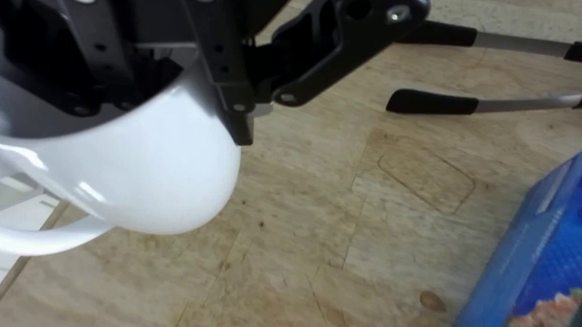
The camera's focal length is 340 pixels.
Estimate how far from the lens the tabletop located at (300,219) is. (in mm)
276 millimetres or so.
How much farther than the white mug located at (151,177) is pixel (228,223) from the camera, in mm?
By about 152 millimetres.
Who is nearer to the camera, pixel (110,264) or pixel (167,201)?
Pixel (167,201) is the nearer one.
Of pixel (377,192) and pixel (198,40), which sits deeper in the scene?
The more distant is pixel (377,192).
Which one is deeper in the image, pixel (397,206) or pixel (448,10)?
Pixel (448,10) is more distant.
